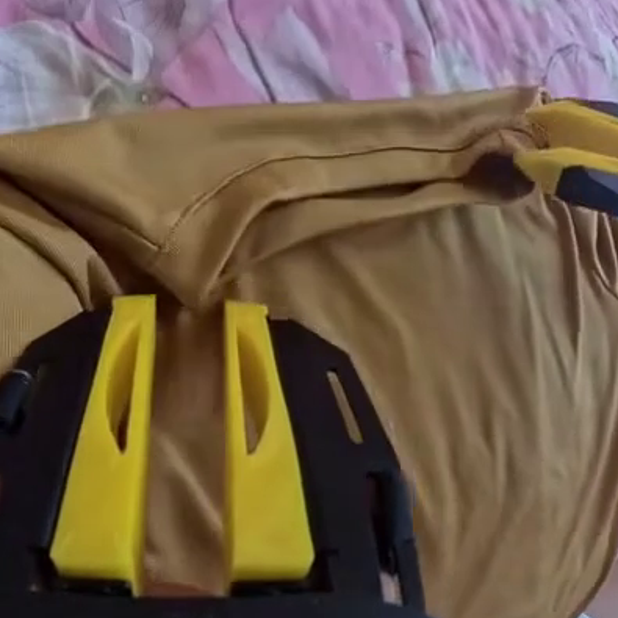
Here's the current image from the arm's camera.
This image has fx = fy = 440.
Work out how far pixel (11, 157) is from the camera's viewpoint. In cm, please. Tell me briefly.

Around 13.9 cm.

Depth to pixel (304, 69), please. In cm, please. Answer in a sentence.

Its depth is about 24.8 cm.

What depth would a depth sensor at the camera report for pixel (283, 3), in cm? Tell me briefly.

Looks like 24.2 cm.

